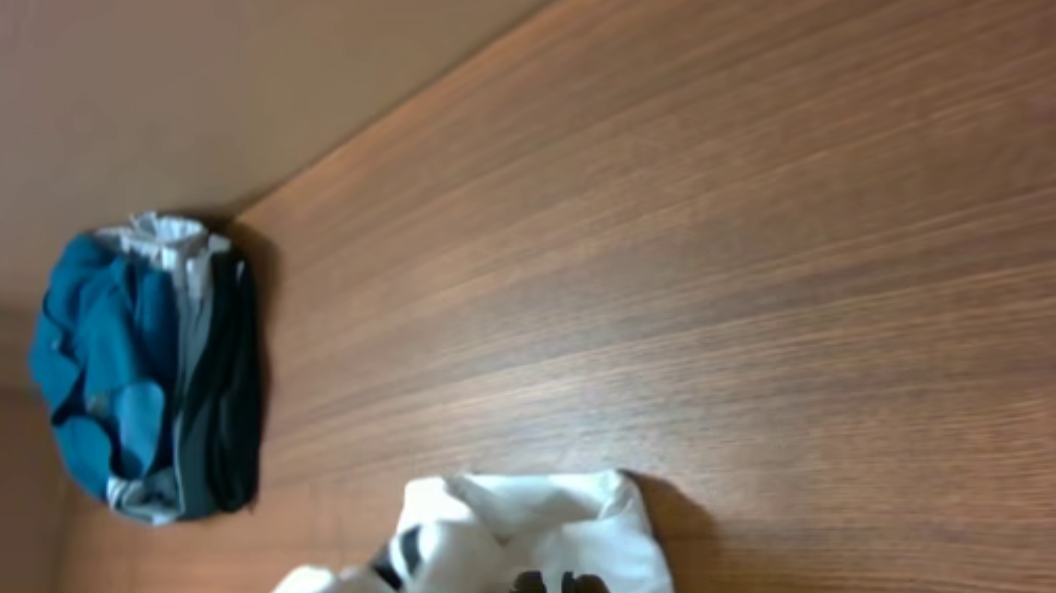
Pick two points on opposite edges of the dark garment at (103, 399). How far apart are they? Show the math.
Real size ~ 24.8 cm
Opposite edges: (103, 245), (103, 497)
Size in the image = 497 - 245 = 252 px
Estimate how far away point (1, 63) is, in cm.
44.7
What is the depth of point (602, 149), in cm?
38.7
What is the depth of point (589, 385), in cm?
36.8
